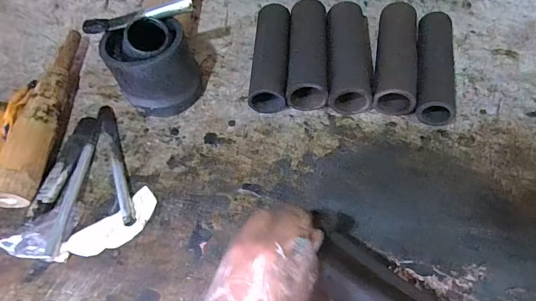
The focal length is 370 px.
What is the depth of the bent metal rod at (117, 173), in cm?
47.6
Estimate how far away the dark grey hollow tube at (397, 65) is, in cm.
54.5
